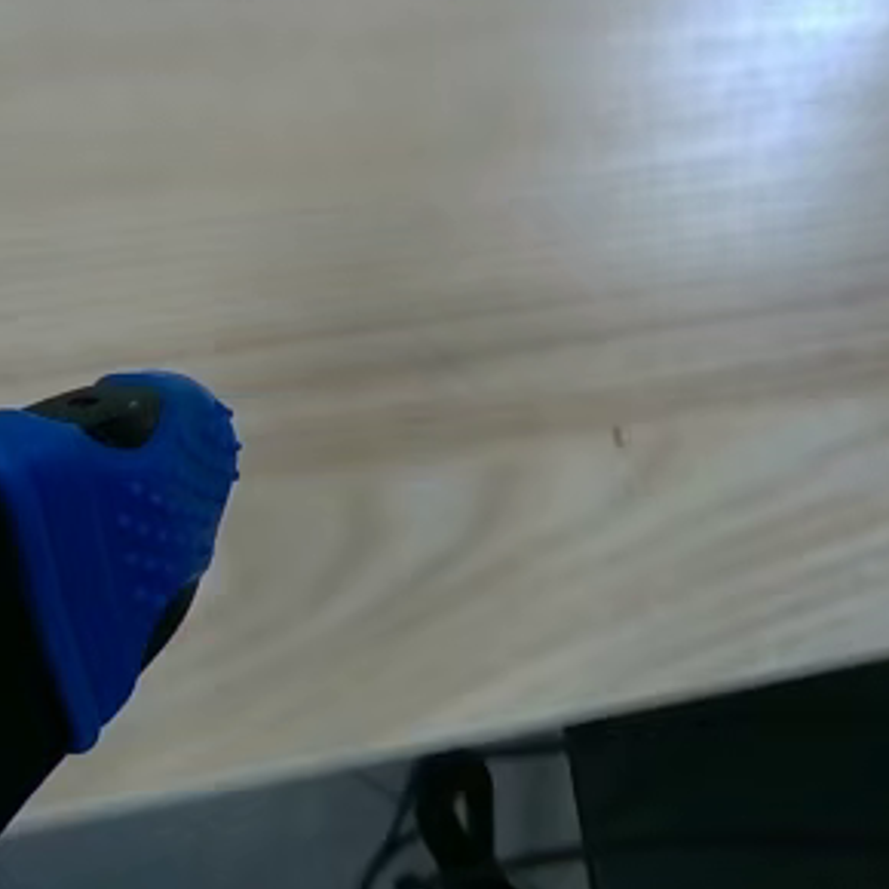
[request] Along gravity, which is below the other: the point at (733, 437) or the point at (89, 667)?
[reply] The point at (733, 437) is lower.
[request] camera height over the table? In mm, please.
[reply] The camera is at 161 millimeters.
